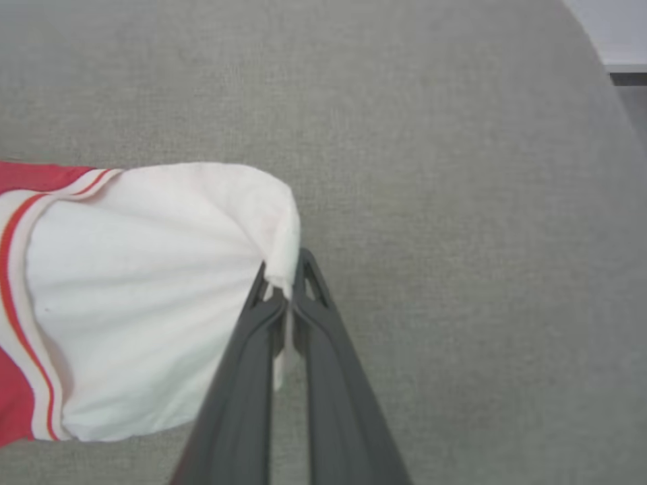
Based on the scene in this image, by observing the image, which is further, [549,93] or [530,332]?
[549,93]

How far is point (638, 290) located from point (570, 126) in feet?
0.375

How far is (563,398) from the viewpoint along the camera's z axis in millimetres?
184

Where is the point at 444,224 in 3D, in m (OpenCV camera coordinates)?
(0.072, -0.011, 0.206)

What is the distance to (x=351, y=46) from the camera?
239mm

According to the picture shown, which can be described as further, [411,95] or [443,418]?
[411,95]

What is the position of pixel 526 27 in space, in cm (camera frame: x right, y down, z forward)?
(16.0, -17.1, 27.0)

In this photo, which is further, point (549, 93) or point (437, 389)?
point (549, 93)

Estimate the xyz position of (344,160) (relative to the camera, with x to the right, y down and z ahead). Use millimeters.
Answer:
(13, -52, 210)

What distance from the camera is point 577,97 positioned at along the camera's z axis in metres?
0.251

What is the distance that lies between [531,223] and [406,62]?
0.138 m

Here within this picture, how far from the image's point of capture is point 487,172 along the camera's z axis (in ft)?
0.721

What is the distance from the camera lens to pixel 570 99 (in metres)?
0.249

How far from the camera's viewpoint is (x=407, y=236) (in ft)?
0.660

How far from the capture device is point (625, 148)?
238 millimetres

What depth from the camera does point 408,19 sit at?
0.255 metres

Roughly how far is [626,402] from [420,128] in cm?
19.2

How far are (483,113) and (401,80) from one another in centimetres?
6.0

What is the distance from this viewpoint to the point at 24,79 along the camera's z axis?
20.8 cm

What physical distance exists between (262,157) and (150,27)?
14.8 centimetres

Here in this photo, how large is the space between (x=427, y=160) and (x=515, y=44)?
135mm
